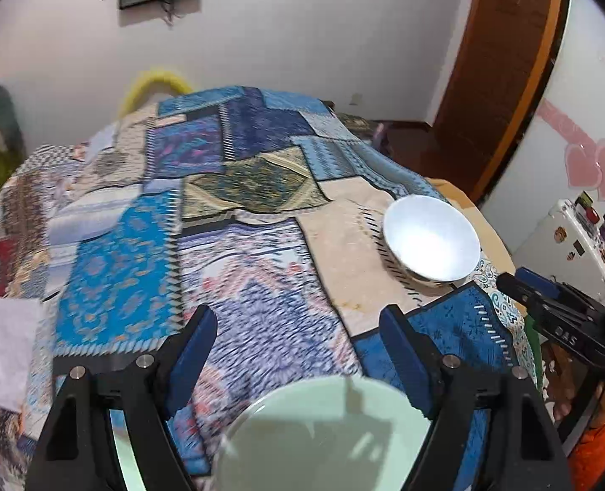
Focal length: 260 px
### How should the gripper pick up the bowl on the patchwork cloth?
Grip it gently by the rim and lift it straight up, keeping it level.

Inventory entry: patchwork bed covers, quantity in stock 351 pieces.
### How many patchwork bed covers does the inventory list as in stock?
351 pieces

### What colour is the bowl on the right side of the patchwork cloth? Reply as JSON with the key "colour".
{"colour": "white"}

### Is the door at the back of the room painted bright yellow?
No, the door is dark brown.

### what is distance of the pale green plate seen at <324, 445> to the camera
In centimeters, please. Return JSON.
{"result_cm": 17.8}

